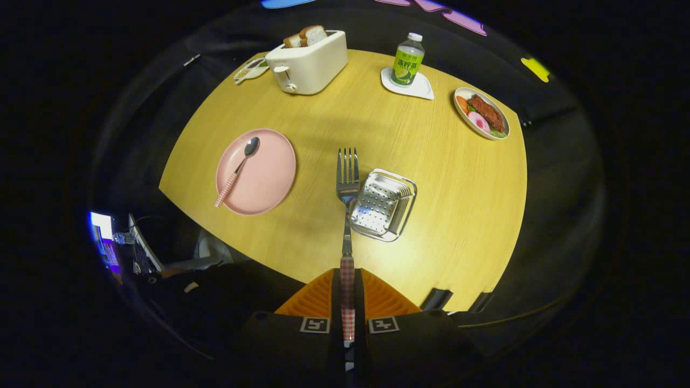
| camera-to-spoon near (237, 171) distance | 0.335m |
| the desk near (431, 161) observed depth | 0.335m |
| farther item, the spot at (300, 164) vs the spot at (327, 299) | the spot at (300, 164) |
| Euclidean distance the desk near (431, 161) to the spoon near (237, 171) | 0.424m |
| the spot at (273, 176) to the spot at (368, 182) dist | 0.198m |
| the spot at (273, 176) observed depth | 0.344m |
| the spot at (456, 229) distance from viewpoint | 0.316m |
